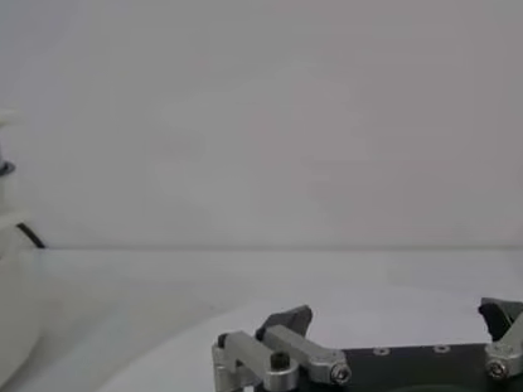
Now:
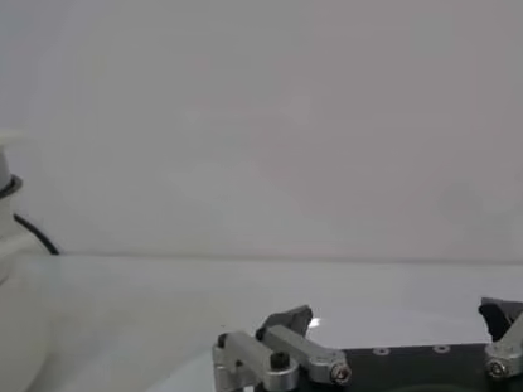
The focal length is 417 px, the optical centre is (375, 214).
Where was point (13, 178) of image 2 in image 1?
[6, 163]
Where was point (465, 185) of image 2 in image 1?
[444, 174]
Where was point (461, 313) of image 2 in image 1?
[442, 293]
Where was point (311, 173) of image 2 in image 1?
[296, 165]
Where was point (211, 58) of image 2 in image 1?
[197, 54]
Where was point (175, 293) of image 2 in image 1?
[164, 282]
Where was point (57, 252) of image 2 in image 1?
[46, 247]
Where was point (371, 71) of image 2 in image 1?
[352, 65]
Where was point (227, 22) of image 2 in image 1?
[213, 18]
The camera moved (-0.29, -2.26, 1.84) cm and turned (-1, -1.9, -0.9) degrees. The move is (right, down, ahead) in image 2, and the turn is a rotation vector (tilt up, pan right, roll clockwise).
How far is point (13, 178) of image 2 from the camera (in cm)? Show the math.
Match in image 1: (6, 163)
Lens distortion: too large to triangulate
Depth ≈ 29.4 cm
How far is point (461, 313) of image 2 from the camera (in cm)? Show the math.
Match in image 1: (442, 293)
Lens distortion: small
Corrected for the turn = (442, 293) rotated by (1, 1.9, 0.9) degrees = (455, 287)
Parallax in y = 287 - 313 = -26 px
Pixels from centre = 287 - 214 = 73 px
Depth = (focal length * move down - pixels from centre * move ahead) / parallax = (417 * (-2.26) - 73 * 1.84) / (-26) = (-942.42 - 134.32) / (-26) = -1076.74 / (-26) = 41.4 cm
